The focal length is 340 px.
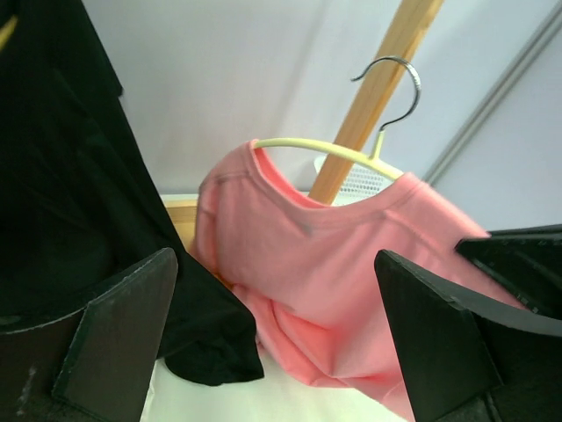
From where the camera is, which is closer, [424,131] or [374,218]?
[374,218]

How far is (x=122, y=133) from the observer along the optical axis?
44.0cm

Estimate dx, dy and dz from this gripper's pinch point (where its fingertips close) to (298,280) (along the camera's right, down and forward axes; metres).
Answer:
(0.019, 0.054, 0.233)

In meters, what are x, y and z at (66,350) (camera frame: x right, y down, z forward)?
(-0.046, 0.029, 0.072)

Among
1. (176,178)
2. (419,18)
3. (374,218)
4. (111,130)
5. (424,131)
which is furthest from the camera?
(424,131)

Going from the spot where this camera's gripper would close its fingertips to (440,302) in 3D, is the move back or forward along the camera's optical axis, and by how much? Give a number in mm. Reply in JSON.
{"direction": "back", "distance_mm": 58}

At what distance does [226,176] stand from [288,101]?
30.8cm

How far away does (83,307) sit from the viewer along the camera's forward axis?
0.271 feet

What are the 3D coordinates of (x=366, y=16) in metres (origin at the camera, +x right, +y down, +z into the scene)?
(0.144, -0.338, 0.580)

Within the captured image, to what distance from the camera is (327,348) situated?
1.308 ft

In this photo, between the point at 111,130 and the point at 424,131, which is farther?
the point at 424,131

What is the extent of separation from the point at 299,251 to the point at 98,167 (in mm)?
255

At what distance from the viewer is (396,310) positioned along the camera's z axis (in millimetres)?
125

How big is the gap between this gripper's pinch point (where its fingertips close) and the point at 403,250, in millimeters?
167

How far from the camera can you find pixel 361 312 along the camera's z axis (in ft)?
1.15

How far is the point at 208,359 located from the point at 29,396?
1.452 ft

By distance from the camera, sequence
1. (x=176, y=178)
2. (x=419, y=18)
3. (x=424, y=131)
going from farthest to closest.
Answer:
(x=424, y=131) → (x=176, y=178) → (x=419, y=18)

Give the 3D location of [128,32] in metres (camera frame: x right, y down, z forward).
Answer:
(-0.213, -0.251, 0.470)

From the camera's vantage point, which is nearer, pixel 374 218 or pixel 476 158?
pixel 374 218

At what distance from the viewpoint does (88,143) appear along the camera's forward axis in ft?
1.28

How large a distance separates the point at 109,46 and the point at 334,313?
46.6cm

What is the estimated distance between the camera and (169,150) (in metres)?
0.64

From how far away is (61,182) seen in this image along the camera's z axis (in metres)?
0.31

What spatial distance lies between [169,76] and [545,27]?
0.79 meters

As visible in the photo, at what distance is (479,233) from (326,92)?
49.0 centimetres

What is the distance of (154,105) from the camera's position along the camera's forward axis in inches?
22.05

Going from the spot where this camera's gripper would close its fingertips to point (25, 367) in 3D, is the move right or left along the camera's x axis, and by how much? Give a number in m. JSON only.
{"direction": "left", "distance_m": 0.044}
